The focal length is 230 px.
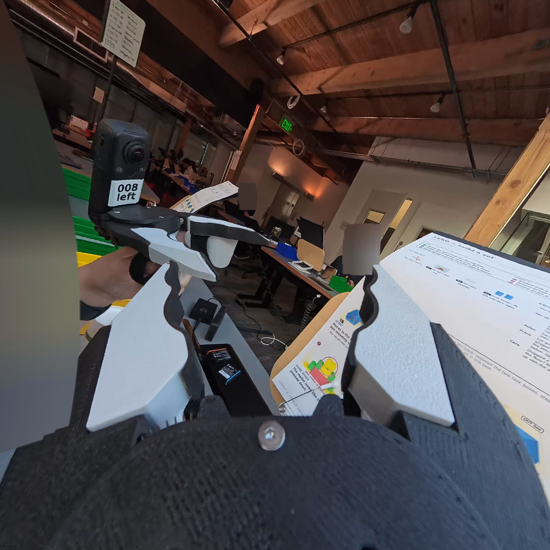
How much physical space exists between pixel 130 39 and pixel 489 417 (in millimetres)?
2806

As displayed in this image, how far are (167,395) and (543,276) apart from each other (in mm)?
489

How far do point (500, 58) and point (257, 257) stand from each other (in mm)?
3025

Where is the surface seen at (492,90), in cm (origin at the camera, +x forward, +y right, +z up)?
(277.8, 262.3, 222.3)

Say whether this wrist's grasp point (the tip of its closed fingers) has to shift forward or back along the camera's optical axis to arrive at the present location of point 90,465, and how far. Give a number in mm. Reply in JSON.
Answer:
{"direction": "back", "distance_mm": 104}

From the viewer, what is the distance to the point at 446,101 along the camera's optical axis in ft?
10.68

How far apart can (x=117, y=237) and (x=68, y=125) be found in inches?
251.72

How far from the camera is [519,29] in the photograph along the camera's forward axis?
82.55 inches

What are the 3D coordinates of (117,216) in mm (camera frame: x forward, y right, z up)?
(226, -154, 58)

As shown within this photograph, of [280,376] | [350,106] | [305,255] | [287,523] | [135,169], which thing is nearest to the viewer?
[287,523]

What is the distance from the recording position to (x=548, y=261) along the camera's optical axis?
2.75m

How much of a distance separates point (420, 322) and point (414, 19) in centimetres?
385.8

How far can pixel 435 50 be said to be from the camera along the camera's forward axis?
2.60 meters

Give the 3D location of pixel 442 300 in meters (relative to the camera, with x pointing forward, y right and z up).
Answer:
(0.329, 0.239, -0.037)

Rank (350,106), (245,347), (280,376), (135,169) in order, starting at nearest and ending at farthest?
1. (135,169)
2. (280,376)
3. (245,347)
4. (350,106)

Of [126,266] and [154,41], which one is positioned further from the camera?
[154,41]

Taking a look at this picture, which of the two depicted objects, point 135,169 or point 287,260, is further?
point 287,260

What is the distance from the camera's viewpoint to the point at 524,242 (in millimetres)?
3226

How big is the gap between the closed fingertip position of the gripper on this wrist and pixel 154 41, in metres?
5.48

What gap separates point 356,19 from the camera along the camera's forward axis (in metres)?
2.74

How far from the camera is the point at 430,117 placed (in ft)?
12.28

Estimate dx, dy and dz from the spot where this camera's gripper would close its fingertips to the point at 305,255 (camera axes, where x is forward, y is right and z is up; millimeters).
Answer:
(2145, 308, 182)

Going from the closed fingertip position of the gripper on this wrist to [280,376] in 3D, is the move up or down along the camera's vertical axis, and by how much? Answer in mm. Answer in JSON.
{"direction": "down", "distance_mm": 188}

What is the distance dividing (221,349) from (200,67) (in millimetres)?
5407

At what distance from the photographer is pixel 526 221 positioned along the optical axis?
120.08 inches

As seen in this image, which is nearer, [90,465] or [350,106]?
[90,465]

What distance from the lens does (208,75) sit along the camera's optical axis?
4260 millimetres
